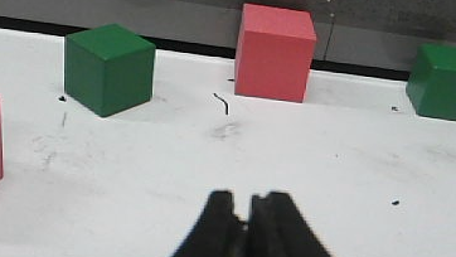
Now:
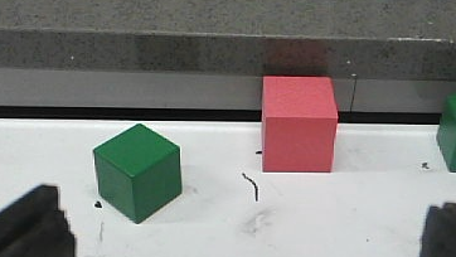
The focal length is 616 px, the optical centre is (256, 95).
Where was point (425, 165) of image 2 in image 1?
[394, 108]
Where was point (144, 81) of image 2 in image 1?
out of view
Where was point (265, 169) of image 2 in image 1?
[236, 92]
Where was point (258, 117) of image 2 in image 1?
[232, 53]
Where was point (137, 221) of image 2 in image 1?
[103, 115]
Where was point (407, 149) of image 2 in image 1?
[377, 95]
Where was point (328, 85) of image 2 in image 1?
[307, 16]
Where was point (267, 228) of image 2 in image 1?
[236, 136]
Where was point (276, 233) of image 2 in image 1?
[245, 141]
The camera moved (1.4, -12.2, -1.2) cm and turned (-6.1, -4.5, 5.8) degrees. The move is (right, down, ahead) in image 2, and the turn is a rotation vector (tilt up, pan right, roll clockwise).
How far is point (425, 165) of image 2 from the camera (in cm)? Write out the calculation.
Same point in image 1: (394, 108)
Lens distortion: small
With the camera's turn undone = (394, 108) rotated by (6.1, 4.5, -5.8) degrees = (444, 25)
Shift in y = 25 - 165 = -140 px
Pixels from centre = 25 - 95 = -70 px
Depth = (focal length * move down - pixels from centre * move ahead) / shift = (616 * (-12.2) - (-70) * (-1.2)) / (-140) = (-7515.2 - 84) / (-140) = -7599.2 / (-140) = 54.3 cm
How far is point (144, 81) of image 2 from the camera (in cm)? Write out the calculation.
Same point in image 1: out of view, so can't triangulate
Depth by eye: about 56.5 cm
